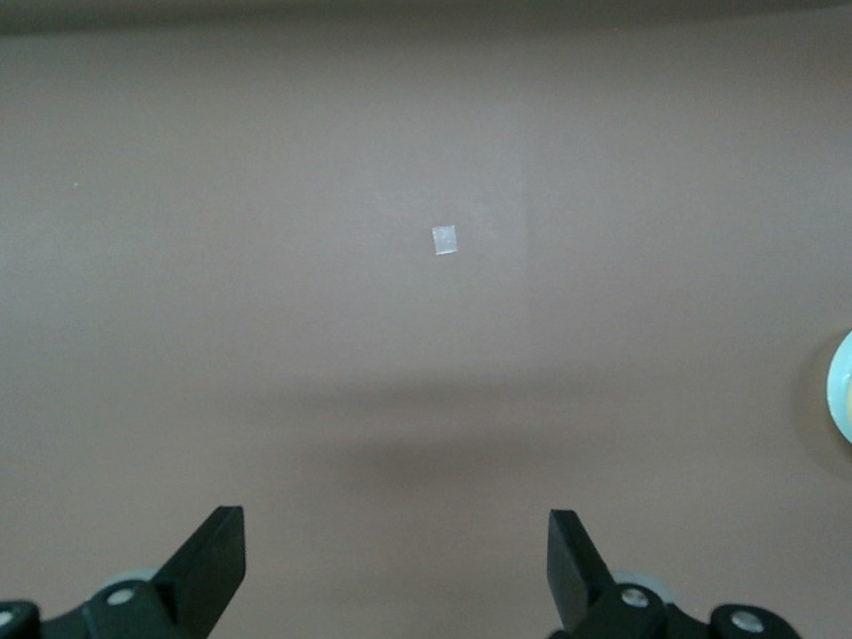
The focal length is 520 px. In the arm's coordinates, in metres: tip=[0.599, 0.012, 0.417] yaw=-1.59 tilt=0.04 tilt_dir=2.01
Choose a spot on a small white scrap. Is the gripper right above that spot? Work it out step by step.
Small white scrap: pixel (445, 233)
Where the gripper would land: (433, 340)
Gap right in the image ≈ 0.016 m
Gap up in the image ≈ 0.120 m
Image right, in the arm's axes = (cos(yaw), sin(yaw)) = (cos(-1.59), sin(-1.59)) = (-0.019, -1.000)
Image up, in the arm's axes = (-sin(yaw), cos(yaw)) = (1.000, -0.019)
Move = gap right × image right + gap up × image up = 0.016 × (-0.019, -1.000) + 0.120 × (1.000, -0.019) = (0.120, -0.018) m
New position = tip + move = (0.599, 0.012) + (0.120, -0.018) = (0.719, -0.006) m
Length of the move = √(0.120² + (-0.018)²) = 0.121 m
Lined up (within 0.02 m)? 0.121 ≥ 0.02, so no
